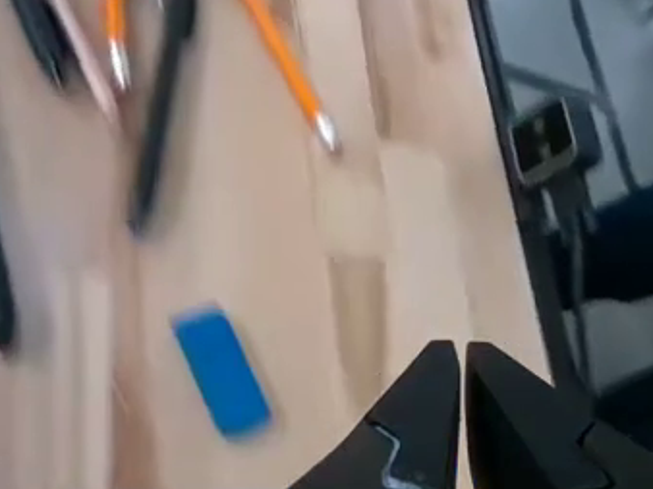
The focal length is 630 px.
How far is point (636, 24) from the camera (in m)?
2.96
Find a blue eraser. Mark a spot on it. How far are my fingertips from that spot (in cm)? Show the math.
Where the fingertips would meet: at (474, 374), depth ≈ 11.0 cm
Blue eraser: at (221, 370), depth ≈ 25.1 cm
Forward = object depth − fingertip depth = 25.1 − 11.0 = 14.1 cm
Right of the fingertips ≈ -8.8 cm
Down from the fingertips ≈ 2.3 cm
Distance = √(forward² + right² + down²) = √(14.1² + (-8.8)² + 2.3²) = 16.8 cm
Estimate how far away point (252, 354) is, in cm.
26.3
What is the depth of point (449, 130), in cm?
39.0
